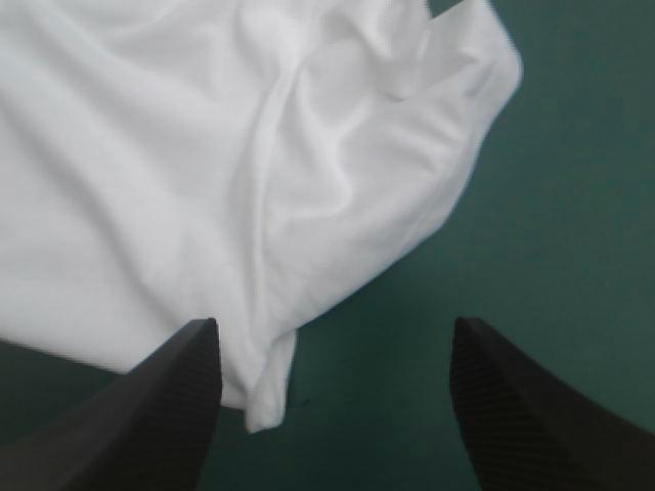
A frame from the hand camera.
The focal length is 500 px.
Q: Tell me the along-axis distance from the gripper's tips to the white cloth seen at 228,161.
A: 180 millimetres
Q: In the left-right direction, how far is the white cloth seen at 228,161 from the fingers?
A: 58 millimetres to the left
